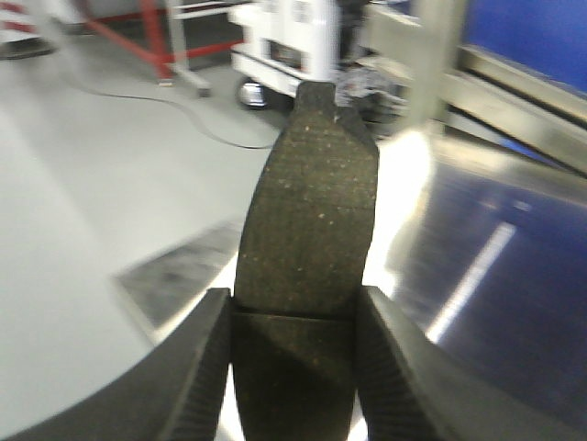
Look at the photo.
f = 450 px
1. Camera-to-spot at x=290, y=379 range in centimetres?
12.3
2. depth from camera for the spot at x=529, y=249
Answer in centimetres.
46.4
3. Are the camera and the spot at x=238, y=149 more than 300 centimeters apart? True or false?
False
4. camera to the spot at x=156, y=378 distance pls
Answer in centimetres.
7.7
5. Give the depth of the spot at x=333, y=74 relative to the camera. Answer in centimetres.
209.4
